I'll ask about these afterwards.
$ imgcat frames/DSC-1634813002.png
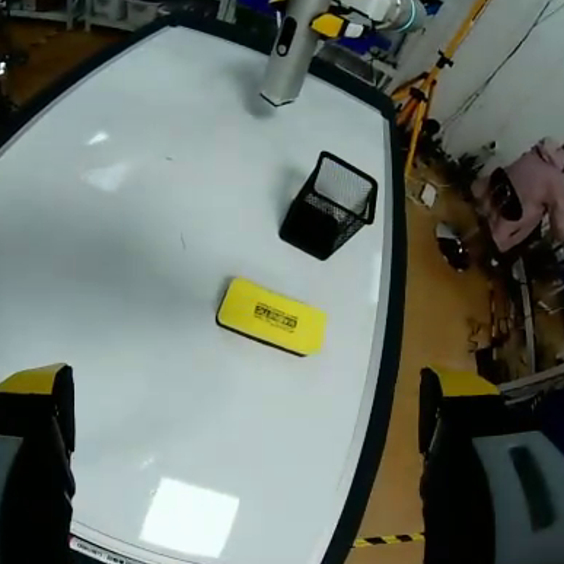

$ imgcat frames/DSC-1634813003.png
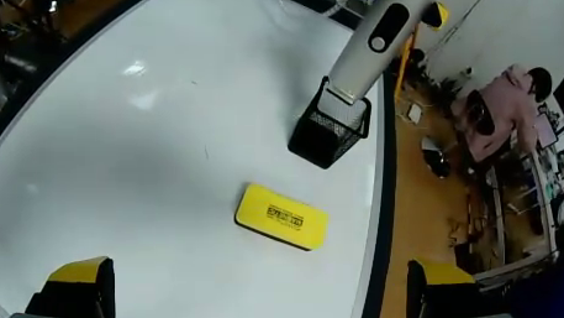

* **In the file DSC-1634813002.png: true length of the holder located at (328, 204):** 4.6 in.
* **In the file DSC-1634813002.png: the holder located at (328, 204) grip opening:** 3.0 in.
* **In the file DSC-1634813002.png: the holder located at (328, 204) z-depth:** 12.0 in.
